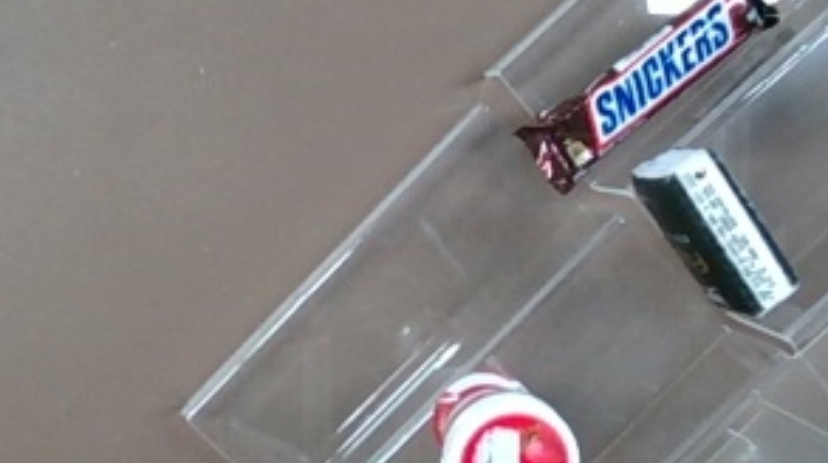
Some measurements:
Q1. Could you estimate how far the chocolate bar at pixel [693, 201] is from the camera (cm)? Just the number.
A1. 42.2

